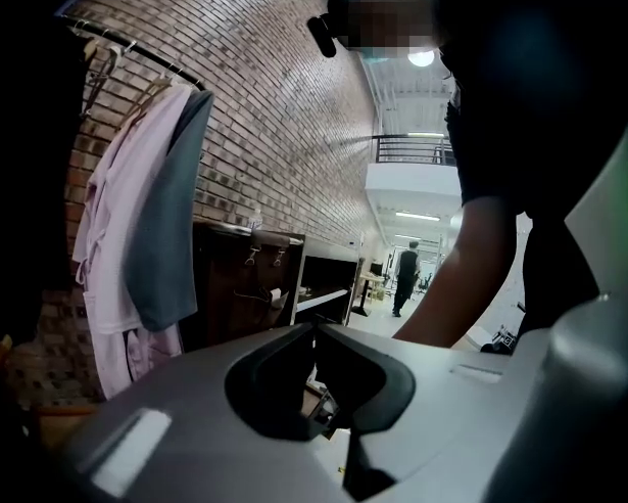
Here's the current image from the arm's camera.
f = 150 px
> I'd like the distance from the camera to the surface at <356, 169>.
about 236.5 cm
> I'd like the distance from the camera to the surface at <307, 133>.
about 116.4 cm
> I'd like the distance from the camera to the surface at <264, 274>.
about 47.9 cm
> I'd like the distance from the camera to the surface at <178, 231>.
about 23.1 cm
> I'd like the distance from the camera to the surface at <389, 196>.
about 308.7 cm
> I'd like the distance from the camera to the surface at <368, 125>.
about 264.4 cm
